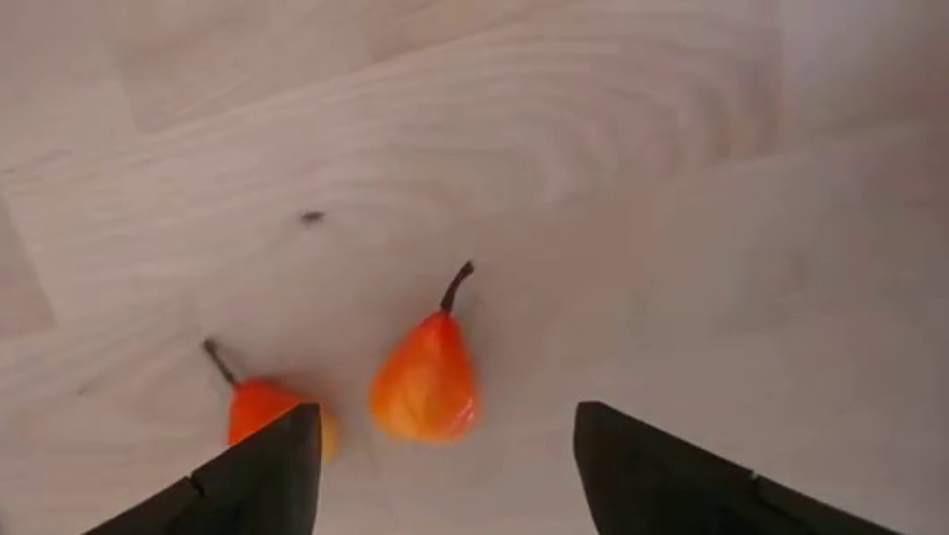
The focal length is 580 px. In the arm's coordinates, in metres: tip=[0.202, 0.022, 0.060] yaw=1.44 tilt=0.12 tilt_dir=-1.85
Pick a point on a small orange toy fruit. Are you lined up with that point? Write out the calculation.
Small orange toy fruit: pixel (420, 403)
Where the gripper would land: (452, 324)
Error right in the picture ≈ -0.009 m
Error up in the picture ≈ -0.019 m
Picture right, in the arm's axes = (cos(yaw), sin(yaw)) = (cos(1.44), sin(1.44)) = (0.130, 0.991)
Picture up, in the arm's axes = (-sin(yaw), cos(yaw)) = (-0.991, 0.130)
Move = error right · picture right + error up · picture up = -0.009 · (0.130, 0.991) + (-0.019) · (-0.991, 0.130) = (0.018, -0.011) m
Goal = tip + move = (0.202, 0.022) + (0.018, -0.011) = (0.220, 0.011) m
Length of the move = √(0.018² + (-0.011)²) = 0.021 m
Lined up (within 0.02 m)? 0.021 ≥ 0.02, so no
